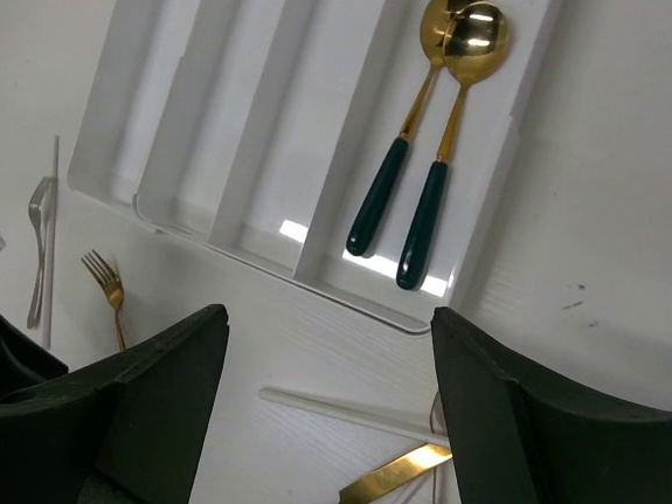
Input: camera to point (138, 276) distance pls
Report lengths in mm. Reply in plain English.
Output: From the lens, point (138, 276) is about 432 millimetres away.
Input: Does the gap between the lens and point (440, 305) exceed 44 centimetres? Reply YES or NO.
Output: NO
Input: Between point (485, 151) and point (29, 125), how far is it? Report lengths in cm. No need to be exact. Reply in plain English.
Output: Measured point to point, point (29, 125) and point (485, 151) are 52 centimetres apart.
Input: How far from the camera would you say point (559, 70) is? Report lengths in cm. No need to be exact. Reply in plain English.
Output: Point (559, 70) appears at a camera distance of 28 centimetres.
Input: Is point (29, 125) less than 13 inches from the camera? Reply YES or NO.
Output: NO
